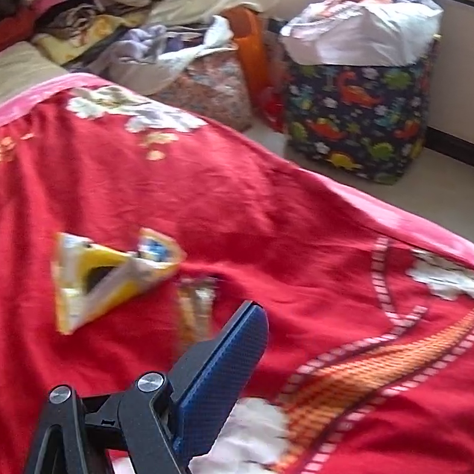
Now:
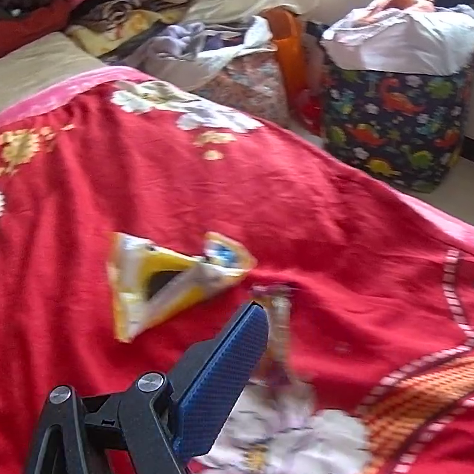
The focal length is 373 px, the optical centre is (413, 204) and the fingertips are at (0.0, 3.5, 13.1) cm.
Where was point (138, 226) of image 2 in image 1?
[83, 226]
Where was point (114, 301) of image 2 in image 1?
[56, 297]
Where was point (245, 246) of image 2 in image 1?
[177, 241]
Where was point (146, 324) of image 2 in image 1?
[86, 318]
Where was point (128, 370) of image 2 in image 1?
[71, 362]
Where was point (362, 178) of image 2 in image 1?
[293, 170]
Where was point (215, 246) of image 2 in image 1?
[148, 242]
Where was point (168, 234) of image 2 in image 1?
[110, 233]
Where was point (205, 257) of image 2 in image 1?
[137, 253]
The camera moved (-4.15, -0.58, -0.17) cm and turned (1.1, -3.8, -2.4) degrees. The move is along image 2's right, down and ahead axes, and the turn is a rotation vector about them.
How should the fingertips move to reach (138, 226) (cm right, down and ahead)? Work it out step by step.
Same point in image 1: (83, 226)
Lens distortion: too large to triangulate
Depth ≈ 24.1 cm
Right of the camera ≈ -22.4 cm
Down from the camera ≈ 1.8 cm
Offset = (right, down, depth) - fingertips = (-22.4, 1.8, 24.1) - (0.0, 3.5, 13.1) = (-22.4, -1.7, 11.0) cm
Between the fingers? no
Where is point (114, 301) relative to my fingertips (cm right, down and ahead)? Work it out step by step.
Same point in image 1: (56, 297)
Lens distortion: too large to triangulate
Depth ≈ 16.7 cm
Right of the camera ≈ -18.4 cm
Down from the camera ≈ 6.0 cm
Offset = (right, down, depth) - fingertips = (-18.4, 6.0, 16.7) - (0.0, 3.5, 13.1) = (-18.4, 2.5, 3.6) cm
Between the fingers? no
